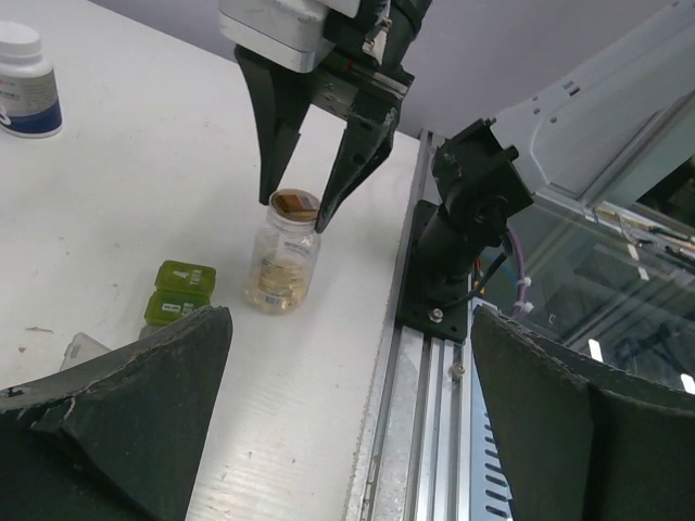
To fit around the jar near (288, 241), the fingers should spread 4.7 centimetres.
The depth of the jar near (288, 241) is 30.7 centimetres.
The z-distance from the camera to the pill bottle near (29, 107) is 37.8 centimetres.
